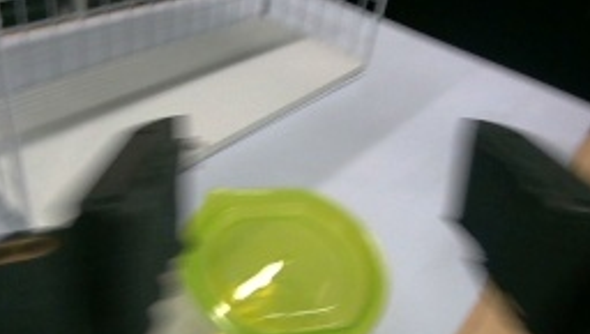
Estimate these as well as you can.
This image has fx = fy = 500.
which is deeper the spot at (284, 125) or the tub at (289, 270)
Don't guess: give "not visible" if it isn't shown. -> spot at (284, 125)
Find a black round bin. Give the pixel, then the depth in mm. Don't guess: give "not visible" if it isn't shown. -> not visible
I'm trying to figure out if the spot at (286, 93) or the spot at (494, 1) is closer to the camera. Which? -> spot at (286, 93)
